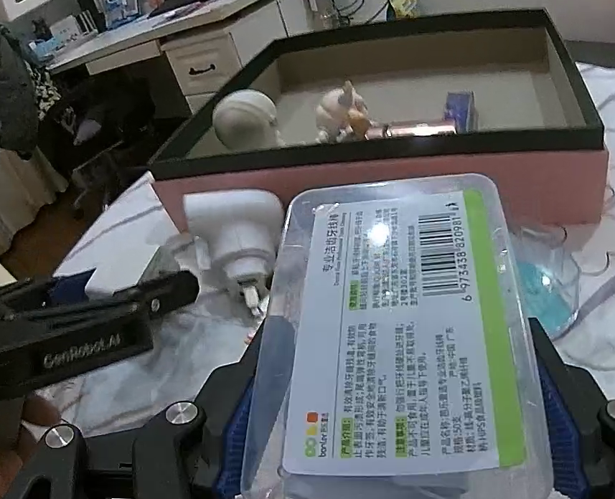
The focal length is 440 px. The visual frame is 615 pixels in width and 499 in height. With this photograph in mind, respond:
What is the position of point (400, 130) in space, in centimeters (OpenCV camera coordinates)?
(5.1, -6.6, 23.7)

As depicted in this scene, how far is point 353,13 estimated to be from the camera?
1.438 meters

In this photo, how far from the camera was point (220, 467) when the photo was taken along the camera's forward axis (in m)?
0.073

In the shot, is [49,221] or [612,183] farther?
[49,221]

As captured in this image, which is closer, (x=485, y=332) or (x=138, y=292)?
(x=485, y=332)

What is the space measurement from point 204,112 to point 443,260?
0.294m

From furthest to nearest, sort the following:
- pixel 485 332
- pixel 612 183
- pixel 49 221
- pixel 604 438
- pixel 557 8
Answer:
1. pixel 49 221
2. pixel 557 8
3. pixel 612 183
4. pixel 485 332
5. pixel 604 438

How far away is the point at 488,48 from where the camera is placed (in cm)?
36.0

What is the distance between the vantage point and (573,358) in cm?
15.7

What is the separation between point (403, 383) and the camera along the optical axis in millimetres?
82

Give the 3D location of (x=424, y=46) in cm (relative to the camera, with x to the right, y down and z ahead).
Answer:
(10.7, -19.6, 38.5)

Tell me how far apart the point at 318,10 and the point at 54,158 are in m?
1.343

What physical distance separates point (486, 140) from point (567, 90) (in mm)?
115

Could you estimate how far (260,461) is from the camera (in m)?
0.080

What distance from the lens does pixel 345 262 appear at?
10.6 centimetres

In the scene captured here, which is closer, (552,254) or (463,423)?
(463,423)

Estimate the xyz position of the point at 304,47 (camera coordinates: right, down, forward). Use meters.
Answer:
(-0.009, -0.208, 0.429)

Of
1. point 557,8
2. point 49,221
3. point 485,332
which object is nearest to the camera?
point 485,332

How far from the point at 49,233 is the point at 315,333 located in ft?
8.076

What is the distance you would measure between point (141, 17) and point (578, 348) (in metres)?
2.293

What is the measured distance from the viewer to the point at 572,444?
6.4cm

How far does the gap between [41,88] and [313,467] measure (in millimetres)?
2077

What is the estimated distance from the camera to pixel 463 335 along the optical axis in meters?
0.085
